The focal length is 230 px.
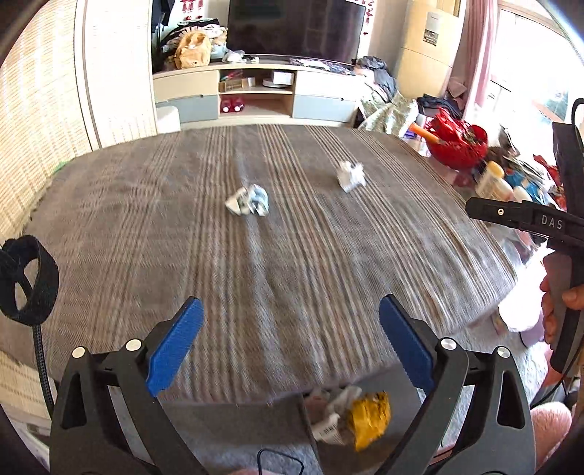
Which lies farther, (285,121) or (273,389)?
(285,121)

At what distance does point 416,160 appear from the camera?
18.96 inches

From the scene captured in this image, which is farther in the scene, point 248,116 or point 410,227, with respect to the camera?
point 248,116

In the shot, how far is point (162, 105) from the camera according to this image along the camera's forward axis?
1.120m

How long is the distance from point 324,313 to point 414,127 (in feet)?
1.731

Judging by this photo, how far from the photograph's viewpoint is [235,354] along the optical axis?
6.63 inches

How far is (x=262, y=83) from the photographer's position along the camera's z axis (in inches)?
52.87

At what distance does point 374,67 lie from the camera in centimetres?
139.1

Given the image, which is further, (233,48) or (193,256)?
(233,48)

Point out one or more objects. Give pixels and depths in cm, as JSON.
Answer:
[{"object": "brown striped carpet", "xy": [292, 255], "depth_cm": 24.8}, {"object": "crumpled white paper ball", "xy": [350, 176], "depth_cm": 32.4}, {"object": "yellow crumpled wrapper", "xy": [369, 417], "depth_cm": 28.1}]

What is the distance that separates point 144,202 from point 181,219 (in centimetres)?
8.5

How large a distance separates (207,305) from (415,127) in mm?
594

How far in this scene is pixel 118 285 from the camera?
190 mm

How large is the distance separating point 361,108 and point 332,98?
24.8 centimetres

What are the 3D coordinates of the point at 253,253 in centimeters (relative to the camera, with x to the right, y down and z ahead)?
(-4.3, 2.0, 24.3)

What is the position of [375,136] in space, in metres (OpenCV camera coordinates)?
(0.226, -0.269, 0.543)

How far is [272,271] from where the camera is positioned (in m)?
0.232

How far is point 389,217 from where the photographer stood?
315mm
